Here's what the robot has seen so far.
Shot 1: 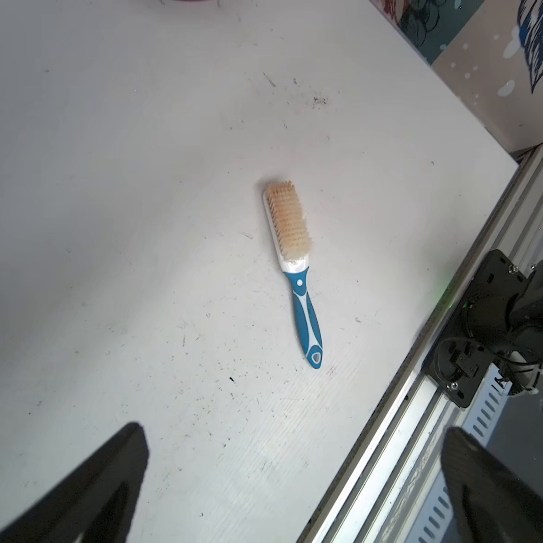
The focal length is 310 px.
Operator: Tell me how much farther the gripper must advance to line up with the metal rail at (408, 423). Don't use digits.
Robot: seventeen centimetres
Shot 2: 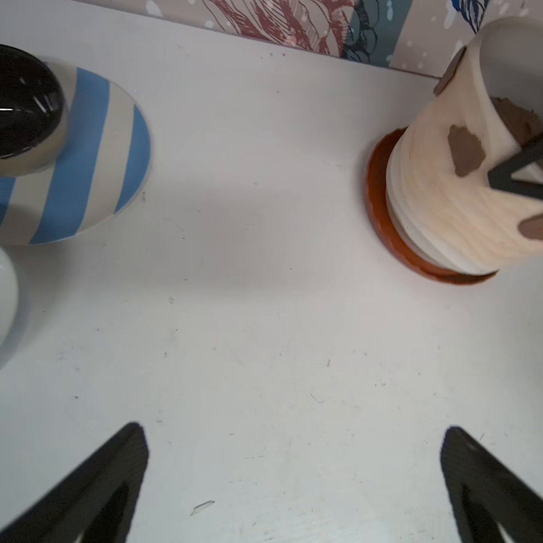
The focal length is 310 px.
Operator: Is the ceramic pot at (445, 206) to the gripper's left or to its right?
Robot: right
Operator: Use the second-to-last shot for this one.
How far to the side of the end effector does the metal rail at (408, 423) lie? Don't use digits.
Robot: thirteen centimetres right
